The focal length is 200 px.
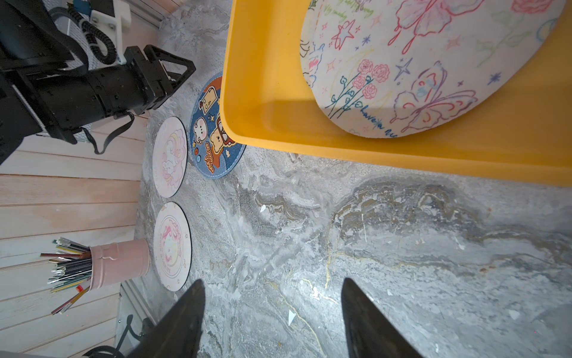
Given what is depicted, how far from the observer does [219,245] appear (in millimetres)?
354

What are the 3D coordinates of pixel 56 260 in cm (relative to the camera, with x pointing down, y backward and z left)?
(16.8, -42.9, 47.3)

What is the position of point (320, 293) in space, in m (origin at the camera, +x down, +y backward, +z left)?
(0.126, -0.232, -0.052)

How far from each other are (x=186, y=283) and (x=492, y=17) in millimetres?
535

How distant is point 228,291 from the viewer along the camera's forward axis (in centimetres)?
33.0

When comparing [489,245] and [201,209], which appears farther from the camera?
[201,209]

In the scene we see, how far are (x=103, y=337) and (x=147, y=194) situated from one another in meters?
0.470

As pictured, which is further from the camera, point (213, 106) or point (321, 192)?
point (213, 106)

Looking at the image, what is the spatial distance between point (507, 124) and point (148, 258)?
0.677 metres

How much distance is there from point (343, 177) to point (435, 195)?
8.1cm

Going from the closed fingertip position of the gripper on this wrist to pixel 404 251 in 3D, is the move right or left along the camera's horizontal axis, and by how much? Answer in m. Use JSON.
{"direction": "right", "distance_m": 0.118}

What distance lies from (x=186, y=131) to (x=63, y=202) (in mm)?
374

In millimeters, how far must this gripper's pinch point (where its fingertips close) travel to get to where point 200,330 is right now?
37

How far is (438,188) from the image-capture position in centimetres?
17.1

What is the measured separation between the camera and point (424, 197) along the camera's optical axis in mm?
177

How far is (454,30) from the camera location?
15.4 centimetres

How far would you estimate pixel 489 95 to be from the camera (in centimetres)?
14.1

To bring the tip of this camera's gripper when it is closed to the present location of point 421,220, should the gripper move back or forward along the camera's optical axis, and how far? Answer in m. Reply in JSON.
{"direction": "forward", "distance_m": 0.082}

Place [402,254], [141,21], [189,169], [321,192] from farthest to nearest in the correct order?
[141,21] > [189,169] > [321,192] > [402,254]

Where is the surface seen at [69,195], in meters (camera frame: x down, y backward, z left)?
(0.046, -0.509, 0.528)

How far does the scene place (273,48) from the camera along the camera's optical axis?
277mm

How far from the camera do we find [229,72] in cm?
24.2

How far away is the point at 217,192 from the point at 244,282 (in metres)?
0.149

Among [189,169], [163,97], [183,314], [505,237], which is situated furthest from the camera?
[189,169]

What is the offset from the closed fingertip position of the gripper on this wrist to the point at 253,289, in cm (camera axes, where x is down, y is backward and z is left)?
(10.7, -20.3, 3.5)

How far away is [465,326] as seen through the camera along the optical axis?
0.157 meters

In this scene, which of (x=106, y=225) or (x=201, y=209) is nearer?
(x=201, y=209)
